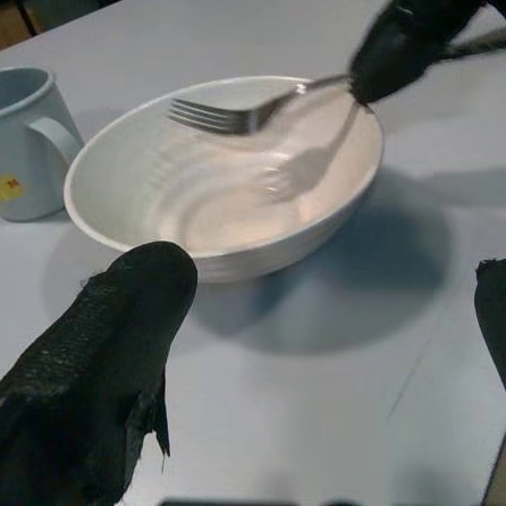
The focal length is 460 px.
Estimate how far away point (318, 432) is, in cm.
18.2
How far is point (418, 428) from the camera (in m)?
0.177
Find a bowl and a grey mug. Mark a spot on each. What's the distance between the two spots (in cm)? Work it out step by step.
Bowl: at (251, 202), depth ~ 27.6 cm
Grey mug: at (5, 123), depth ~ 25.2 cm
Difference across the image ~ 14.0 cm
Depth difference = 27.6 - 25.2 = 2.4 cm
Straight-line distance = sqrt(difference across the image**2 + depth difference**2) = sqrt(14.0**2 + 2.4**2) = 14.2 cm
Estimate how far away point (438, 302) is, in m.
0.216
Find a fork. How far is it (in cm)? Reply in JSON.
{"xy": [211, 119], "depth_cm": 27.0}
